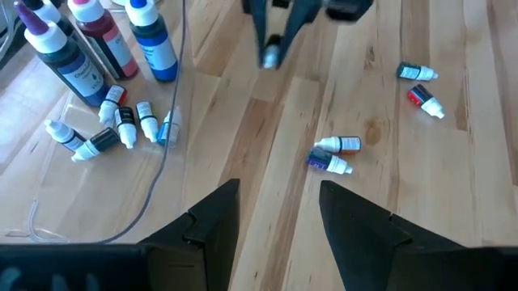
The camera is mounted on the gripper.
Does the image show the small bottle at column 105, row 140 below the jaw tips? no
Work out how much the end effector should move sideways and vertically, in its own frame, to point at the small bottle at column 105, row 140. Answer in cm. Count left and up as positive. [+17.7, -3.2]
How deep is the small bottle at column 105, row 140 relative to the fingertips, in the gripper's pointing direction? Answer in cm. 16.7
